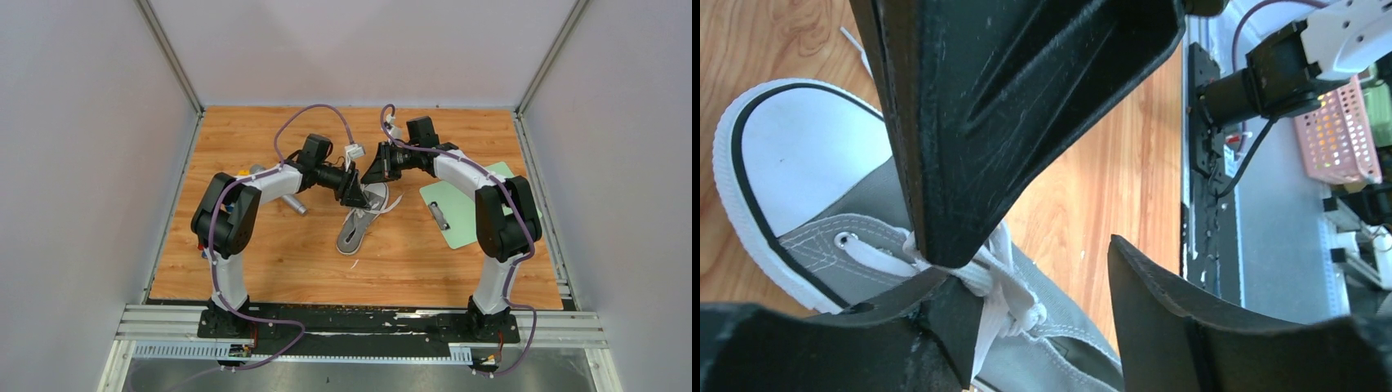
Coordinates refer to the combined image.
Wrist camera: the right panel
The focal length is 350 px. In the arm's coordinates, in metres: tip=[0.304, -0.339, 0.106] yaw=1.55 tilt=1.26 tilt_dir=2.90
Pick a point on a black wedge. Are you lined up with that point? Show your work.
Black wedge: pixel (946, 245)
Where the gripper would land if lowered straight down: (961, 262)
Offset right in the picture ≈ -0.058 m
Offset up in the picture ≈ -0.014 m, after correcting for the viewing angle (in raw pixels, the point is above the landing spot)
Picture right, in the arm's axes = (cos(yaw), sin(yaw)) = (cos(1.55), sin(1.55)) = (0.021, 1.000)
Picture up, in the arm's axes = (-sin(yaw), cos(yaw)) = (-1.000, 0.021)
Move = offset right · picture right + offset up · picture up = -0.058 · (0.021, 1.000) + (-0.014) · (-1.000, 0.021) = (0.013, -0.058) m
Goal = tip + move = (0.304, -0.339) + (0.013, -0.058) = (0.317, -0.397) m
Length of the move = √(0.013² + (-0.058)²) = 0.059 m
Lined up (within 0.02 m)? 0.059 ≥ 0.02, so no
